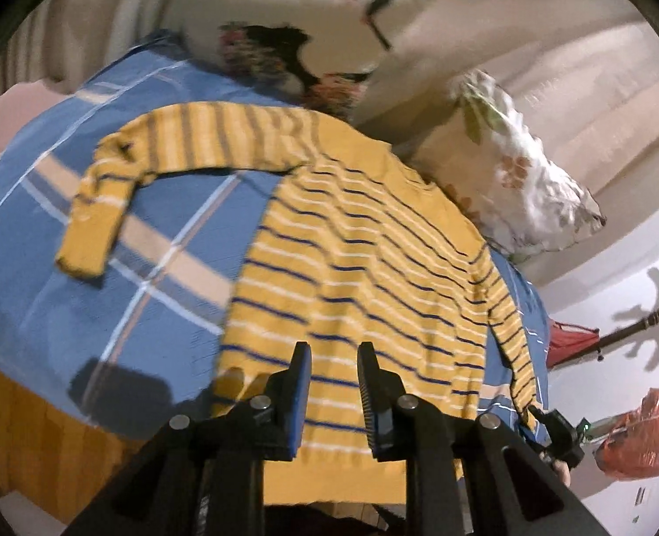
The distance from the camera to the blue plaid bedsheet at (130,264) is 0.183 m.
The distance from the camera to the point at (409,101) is 0.409 m.
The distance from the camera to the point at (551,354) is 0.704 m.
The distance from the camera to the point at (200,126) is 0.247 m.
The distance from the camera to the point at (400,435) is 0.066 m.
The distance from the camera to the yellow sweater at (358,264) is 0.292 m.
